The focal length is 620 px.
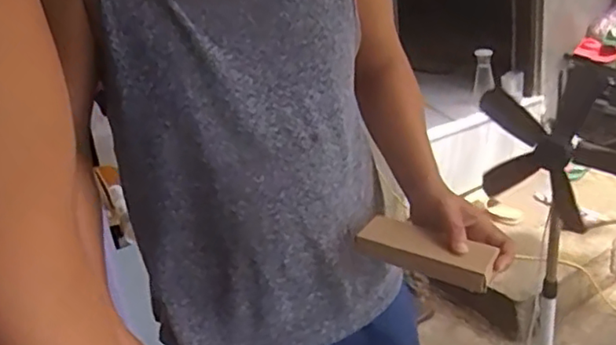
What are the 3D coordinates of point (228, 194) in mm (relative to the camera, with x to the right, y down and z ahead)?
(-91, 25, 709)

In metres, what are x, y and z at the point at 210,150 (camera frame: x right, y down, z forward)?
(-0.110, -0.025, 0.701)

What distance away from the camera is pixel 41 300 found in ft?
0.875

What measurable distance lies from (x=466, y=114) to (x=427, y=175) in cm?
183.6

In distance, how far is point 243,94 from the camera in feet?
2.311

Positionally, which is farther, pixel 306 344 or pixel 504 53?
pixel 504 53

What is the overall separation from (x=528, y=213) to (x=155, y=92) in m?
1.982

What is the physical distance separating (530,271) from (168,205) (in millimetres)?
1508

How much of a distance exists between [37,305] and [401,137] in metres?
0.651

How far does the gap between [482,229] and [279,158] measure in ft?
0.829

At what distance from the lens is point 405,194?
0.844 m

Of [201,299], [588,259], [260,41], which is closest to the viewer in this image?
[260,41]

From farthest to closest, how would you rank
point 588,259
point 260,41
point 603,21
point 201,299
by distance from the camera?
point 603,21 > point 588,259 > point 201,299 > point 260,41

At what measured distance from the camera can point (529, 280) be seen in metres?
1.922

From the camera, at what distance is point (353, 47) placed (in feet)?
2.526

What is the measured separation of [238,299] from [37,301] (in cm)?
52.2

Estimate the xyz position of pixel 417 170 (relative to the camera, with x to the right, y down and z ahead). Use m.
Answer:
(0.148, -0.003, 0.836)

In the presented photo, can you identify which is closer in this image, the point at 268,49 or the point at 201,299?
the point at 268,49

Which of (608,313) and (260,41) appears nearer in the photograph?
(260,41)

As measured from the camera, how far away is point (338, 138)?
762 mm

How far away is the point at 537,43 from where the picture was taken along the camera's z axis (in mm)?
2601

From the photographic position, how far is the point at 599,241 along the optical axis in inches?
82.04

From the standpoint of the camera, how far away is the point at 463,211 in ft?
2.415
